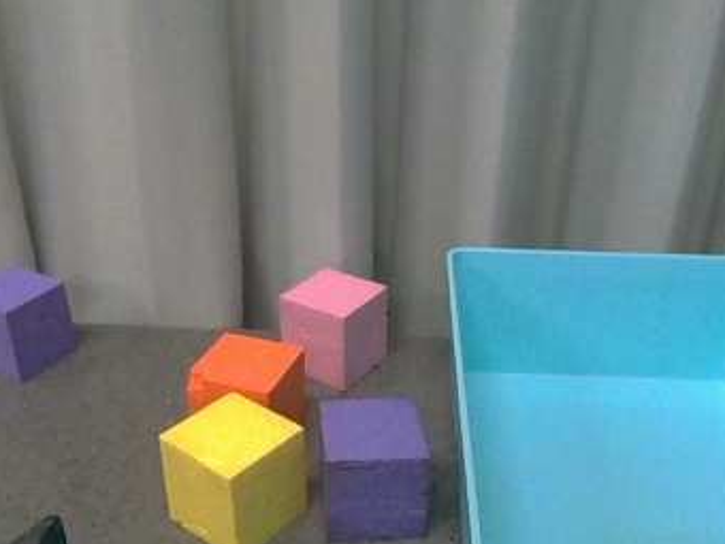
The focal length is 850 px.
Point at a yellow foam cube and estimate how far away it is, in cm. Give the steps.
Pixel: (233, 461)
Endpoints: (192, 413), (279, 530)
Apparent size = √((279 − 192)² + (530 − 413)²) = 146 px
Real size ≈ 8.3 cm
Depth = focal length × real size ÷ apparent size = 850 × 8.3 ÷ 146 = 48.3 cm
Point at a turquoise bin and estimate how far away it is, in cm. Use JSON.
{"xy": [659, 404], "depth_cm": 61.1}
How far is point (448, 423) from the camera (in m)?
0.598
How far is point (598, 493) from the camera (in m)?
0.525
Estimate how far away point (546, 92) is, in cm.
65.1
